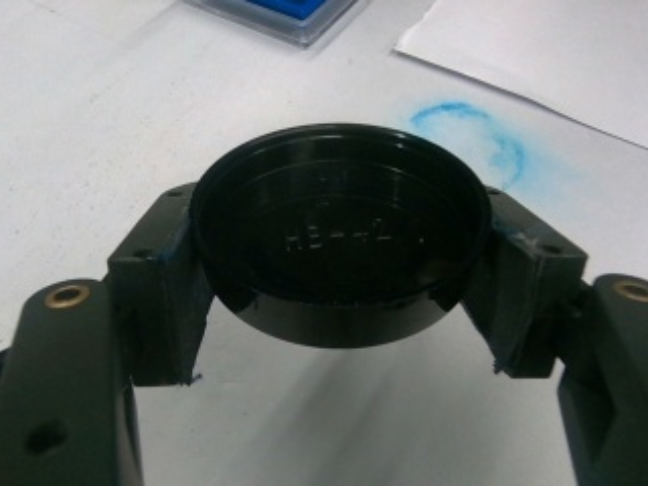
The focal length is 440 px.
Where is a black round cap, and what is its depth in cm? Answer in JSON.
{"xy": [339, 229], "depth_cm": 10.7}
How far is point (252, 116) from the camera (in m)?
0.191
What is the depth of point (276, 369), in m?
0.136
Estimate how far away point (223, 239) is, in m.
0.101
